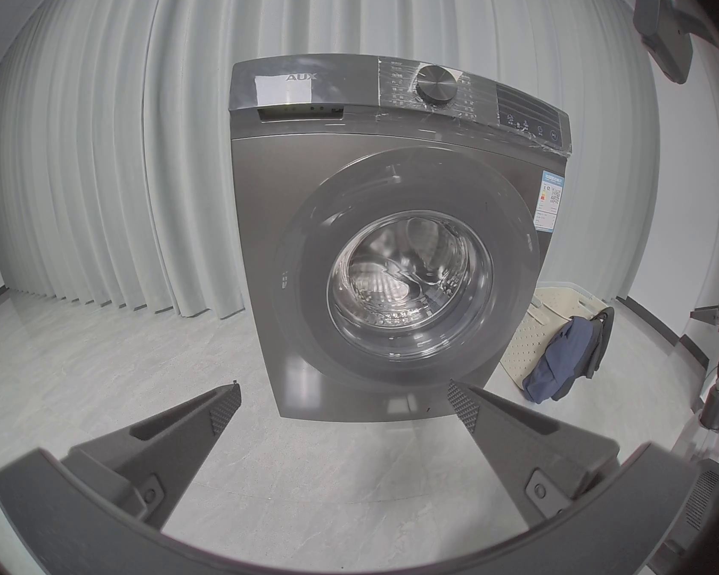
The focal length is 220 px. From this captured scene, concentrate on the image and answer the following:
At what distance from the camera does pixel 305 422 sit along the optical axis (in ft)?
1.992

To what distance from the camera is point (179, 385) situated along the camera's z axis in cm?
62.3

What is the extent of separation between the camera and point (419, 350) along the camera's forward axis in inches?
18.20

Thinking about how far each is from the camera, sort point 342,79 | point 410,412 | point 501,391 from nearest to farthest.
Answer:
point 342,79 → point 410,412 → point 501,391

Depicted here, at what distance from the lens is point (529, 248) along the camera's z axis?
326mm

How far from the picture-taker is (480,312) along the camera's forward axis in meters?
0.409

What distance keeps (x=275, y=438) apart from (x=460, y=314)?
595mm

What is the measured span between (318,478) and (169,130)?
1.315 m

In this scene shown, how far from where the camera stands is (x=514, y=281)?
1.188 feet

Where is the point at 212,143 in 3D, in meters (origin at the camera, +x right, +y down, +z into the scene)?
(-0.576, -0.571, 0.661)

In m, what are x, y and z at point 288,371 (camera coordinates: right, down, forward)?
(-0.162, 0.197, 0.483)

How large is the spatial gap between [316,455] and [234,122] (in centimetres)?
75.8

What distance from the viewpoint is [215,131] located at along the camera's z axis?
2.114 ft

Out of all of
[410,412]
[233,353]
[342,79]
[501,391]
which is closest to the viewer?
[342,79]

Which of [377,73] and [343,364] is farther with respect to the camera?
[343,364]

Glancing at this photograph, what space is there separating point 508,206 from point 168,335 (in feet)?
4.238

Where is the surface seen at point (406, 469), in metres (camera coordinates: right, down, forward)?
(0.134, 0.491, 0.502)

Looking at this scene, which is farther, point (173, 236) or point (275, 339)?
point (173, 236)

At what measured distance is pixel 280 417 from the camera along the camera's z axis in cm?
60.9

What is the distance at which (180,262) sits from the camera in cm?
82.8

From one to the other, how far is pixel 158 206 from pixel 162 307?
0.570 metres

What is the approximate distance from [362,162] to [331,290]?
21.1cm

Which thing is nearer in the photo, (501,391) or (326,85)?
(326,85)
